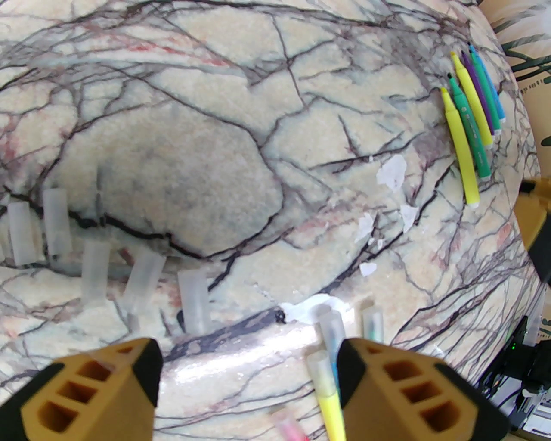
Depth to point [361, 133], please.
It's roughly 0.19 metres from the lens.
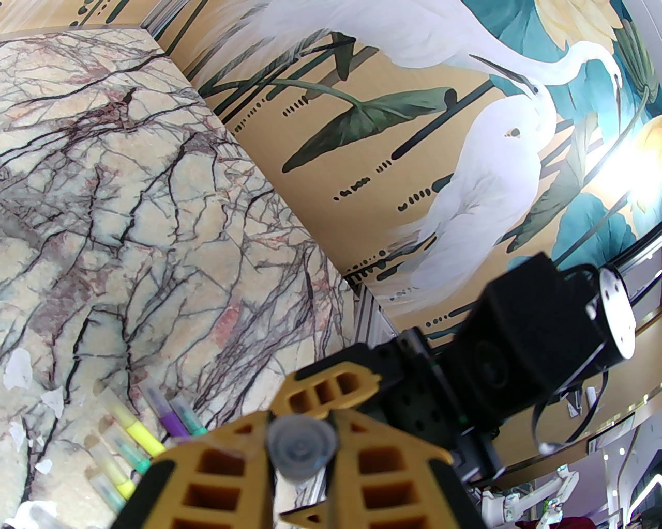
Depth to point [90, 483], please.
It's roughly 0.17 metres from the lens.
